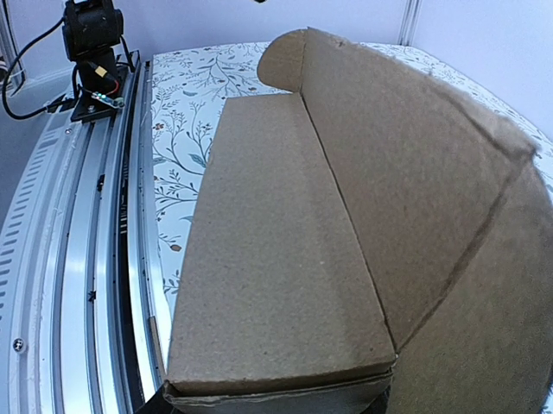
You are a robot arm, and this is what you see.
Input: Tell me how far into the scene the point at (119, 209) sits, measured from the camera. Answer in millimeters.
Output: 247
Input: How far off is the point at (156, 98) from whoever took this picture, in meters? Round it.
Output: 0.38
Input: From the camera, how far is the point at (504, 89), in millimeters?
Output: 498
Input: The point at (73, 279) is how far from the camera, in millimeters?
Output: 182
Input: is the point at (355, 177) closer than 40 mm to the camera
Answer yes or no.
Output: No.
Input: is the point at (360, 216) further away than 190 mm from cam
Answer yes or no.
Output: No.
